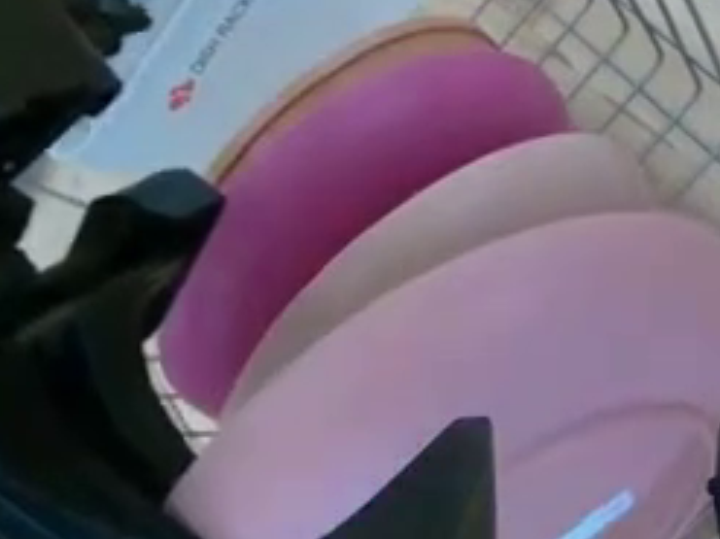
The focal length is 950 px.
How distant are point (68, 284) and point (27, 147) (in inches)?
1.69

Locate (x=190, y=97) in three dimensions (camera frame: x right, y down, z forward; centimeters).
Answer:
(-7.7, -8.1, 47.2)

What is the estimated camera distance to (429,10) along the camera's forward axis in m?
0.551

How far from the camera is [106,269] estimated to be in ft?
0.774

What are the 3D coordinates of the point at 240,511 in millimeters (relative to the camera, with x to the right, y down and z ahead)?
(-24, 51, 204)

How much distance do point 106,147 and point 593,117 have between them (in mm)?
232

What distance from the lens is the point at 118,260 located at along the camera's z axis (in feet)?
0.790

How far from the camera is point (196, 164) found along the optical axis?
492 millimetres

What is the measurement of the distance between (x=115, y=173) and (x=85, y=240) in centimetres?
23.8

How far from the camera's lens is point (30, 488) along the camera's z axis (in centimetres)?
18.9

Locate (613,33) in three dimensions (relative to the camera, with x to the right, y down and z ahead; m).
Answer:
(0.129, -0.119, 0.468)

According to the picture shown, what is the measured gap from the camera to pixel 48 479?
0.191 metres

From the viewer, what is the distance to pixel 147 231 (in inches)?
9.83

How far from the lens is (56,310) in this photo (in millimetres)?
217

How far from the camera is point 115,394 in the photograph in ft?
0.694
